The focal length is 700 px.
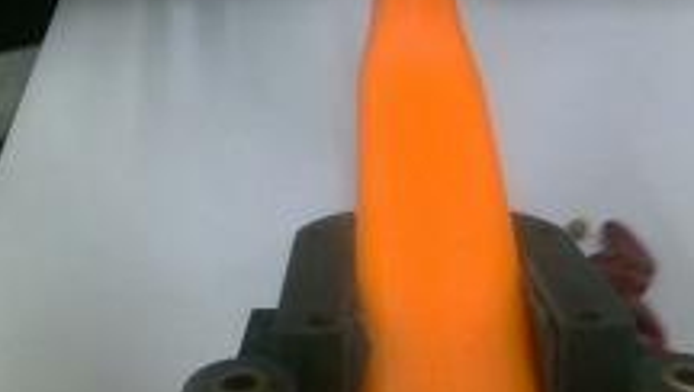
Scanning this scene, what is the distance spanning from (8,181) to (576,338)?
223mm

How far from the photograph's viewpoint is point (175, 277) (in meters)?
0.196

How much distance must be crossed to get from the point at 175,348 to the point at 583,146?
0.124m

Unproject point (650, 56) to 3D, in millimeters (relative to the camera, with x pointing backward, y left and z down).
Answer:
(-216, -95, -43)

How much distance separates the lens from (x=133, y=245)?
209mm

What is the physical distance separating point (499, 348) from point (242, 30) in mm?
227

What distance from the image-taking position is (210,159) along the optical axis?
9.02 inches

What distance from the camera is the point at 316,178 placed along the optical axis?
8.32 inches

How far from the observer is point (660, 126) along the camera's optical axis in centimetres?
19.4

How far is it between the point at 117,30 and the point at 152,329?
0.166 meters

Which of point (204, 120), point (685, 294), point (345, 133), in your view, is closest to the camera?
point (685, 294)

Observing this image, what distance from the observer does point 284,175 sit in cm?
21.6

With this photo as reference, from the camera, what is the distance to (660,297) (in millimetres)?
157

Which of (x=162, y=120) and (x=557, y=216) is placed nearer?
(x=557, y=216)

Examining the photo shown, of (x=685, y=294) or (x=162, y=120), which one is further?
(x=162, y=120)

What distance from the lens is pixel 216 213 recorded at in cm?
21.0

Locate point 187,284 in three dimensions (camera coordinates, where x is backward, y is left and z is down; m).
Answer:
(-0.193, 0.044, 0.025)

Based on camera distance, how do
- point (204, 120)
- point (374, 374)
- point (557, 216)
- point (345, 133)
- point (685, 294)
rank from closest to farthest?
point (374, 374)
point (685, 294)
point (557, 216)
point (345, 133)
point (204, 120)

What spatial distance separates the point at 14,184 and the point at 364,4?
144 millimetres

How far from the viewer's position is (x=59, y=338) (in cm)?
19.0

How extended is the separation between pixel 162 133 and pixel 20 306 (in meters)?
0.075

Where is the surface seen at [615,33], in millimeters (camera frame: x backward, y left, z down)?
(-228, -88, -53)

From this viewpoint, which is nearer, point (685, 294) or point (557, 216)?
point (685, 294)
